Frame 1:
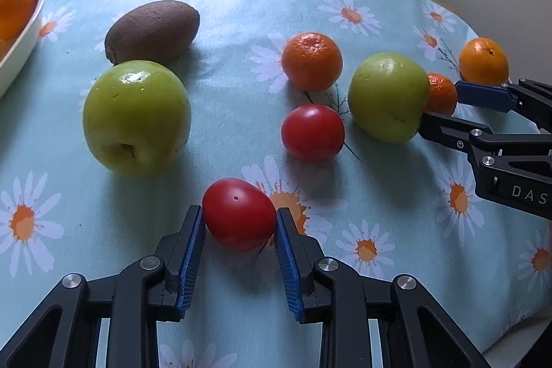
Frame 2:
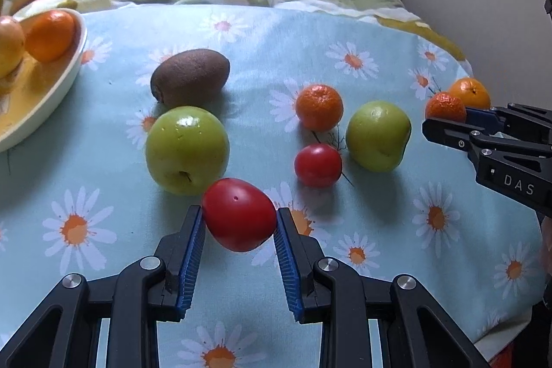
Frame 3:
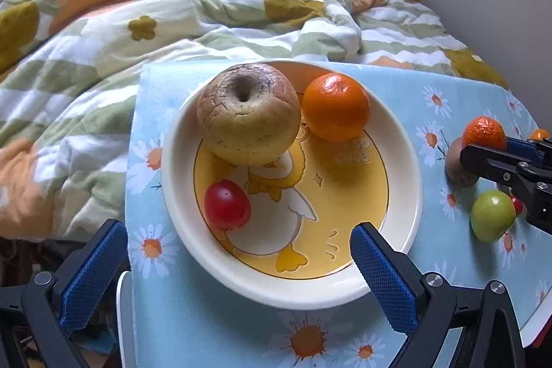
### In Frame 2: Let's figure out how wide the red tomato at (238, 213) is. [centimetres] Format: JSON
{"value_cm": 2.8}

